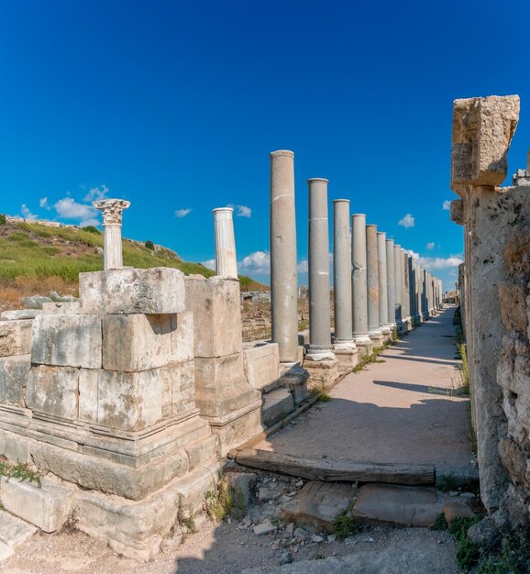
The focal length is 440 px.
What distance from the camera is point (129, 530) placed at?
3795 mm

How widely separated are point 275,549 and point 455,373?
8148 mm

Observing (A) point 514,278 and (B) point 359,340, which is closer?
(A) point 514,278

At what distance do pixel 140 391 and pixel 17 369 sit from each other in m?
2.03

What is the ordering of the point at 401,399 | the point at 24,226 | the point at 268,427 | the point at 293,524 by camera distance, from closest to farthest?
the point at 293,524 → the point at 268,427 → the point at 401,399 → the point at 24,226

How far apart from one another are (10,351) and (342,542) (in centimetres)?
471

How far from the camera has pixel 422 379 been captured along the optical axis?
1009cm

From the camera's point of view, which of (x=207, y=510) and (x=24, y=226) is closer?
(x=207, y=510)

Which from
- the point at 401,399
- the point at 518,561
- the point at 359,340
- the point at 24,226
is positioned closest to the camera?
the point at 518,561

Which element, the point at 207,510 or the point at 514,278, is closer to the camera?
the point at 514,278

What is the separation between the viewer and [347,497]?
4.24 metres

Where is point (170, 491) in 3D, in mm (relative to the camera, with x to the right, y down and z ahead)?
(-894, 1921, 4152)

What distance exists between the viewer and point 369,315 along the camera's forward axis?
1548 cm

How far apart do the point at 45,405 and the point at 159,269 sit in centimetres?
213

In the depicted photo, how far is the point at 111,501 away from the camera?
13.2 feet

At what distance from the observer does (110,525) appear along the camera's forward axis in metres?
3.94

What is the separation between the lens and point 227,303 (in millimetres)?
5406

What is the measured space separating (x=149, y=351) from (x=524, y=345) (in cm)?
322

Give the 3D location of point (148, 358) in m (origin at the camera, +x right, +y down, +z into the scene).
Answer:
(-1.15, 0.71, 4.35)

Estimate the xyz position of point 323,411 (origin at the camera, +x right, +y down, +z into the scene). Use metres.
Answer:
(0.98, 2.10, 7.44)

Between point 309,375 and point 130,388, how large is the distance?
511 cm

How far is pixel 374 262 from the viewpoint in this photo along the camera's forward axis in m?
15.7

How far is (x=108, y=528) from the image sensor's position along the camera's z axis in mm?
3955
